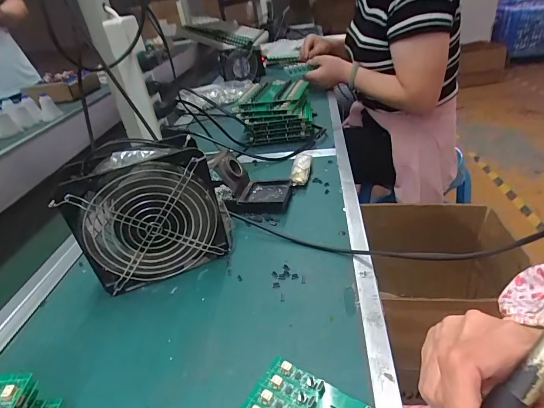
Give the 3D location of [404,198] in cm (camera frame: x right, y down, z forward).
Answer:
(43.9, -1.8, 114.5)

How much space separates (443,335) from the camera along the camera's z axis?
0.219 meters

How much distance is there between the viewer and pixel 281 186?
21.21 inches

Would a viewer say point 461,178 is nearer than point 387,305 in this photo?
No

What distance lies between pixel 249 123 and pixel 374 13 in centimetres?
44.9

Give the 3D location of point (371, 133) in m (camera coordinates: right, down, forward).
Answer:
(0.301, -0.214, 1.055)

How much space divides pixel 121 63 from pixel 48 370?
0.448 meters

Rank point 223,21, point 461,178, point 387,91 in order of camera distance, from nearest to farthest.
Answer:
point 387,91
point 461,178
point 223,21

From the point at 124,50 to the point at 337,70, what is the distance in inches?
22.94

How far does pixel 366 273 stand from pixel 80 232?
305 millimetres

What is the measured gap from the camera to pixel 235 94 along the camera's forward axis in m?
0.998

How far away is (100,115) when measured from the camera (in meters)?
0.658

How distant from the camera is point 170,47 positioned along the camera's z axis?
7.053 ft

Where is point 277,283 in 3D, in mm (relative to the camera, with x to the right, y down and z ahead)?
(6, 89, 387)

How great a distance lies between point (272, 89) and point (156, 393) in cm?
65.2

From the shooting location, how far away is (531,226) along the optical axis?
1.588 m

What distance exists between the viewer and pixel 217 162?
0.508 m

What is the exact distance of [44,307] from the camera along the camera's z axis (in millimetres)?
409

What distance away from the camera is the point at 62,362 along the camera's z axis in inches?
13.94

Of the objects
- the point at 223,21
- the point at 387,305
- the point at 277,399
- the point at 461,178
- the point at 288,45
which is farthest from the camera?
the point at 223,21

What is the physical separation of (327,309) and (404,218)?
0.742 meters

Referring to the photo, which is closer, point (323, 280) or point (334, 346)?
point (334, 346)

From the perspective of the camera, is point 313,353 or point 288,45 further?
point 288,45
